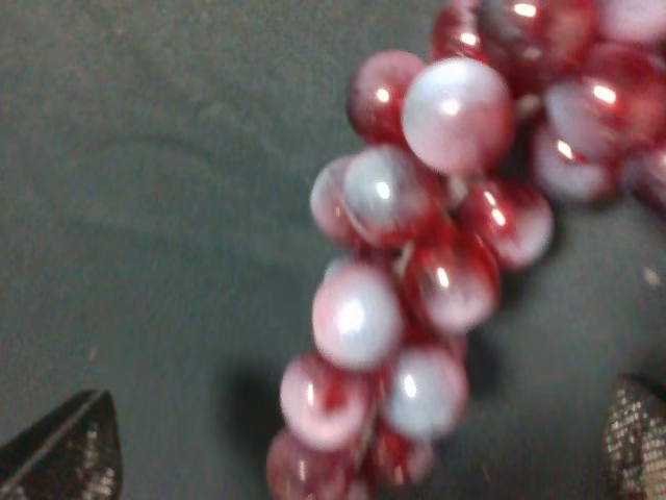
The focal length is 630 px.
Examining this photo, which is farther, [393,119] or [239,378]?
[239,378]

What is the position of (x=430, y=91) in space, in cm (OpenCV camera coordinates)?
(1.6, -2.7, 10.8)

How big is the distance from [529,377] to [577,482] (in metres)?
0.033

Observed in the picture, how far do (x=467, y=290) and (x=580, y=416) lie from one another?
7.5 centimetres

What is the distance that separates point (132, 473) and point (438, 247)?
0.363 ft

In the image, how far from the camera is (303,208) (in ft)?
0.519

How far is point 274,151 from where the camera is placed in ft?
0.510

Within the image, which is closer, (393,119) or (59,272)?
(393,119)

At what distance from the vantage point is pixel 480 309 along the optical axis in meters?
0.117

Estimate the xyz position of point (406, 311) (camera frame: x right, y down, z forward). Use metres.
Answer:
(0.014, 0.012, 0.122)

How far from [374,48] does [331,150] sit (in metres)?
0.026

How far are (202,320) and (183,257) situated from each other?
17 millimetres

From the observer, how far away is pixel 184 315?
0.539 ft

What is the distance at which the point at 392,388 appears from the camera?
0.123 meters

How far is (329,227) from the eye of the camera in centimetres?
13.2

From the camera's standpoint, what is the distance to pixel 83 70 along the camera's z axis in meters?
0.152

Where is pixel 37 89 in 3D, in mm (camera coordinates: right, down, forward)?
(-71, -39, 153)

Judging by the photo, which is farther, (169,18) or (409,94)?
(169,18)

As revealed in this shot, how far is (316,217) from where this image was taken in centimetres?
13.5

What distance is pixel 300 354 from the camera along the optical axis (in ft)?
0.544

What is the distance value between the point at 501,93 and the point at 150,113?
0.284 ft
